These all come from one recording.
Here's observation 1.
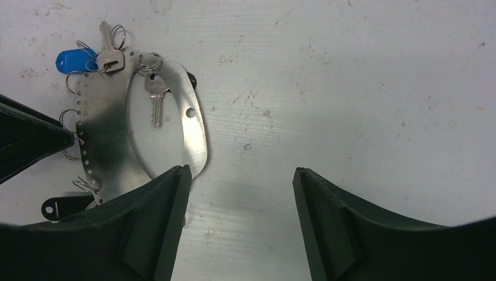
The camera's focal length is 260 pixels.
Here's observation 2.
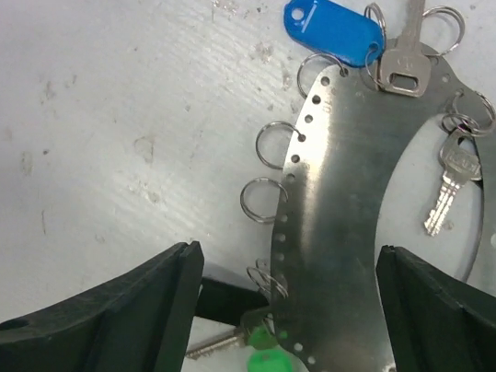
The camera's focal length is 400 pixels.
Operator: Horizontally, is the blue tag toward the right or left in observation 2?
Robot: right
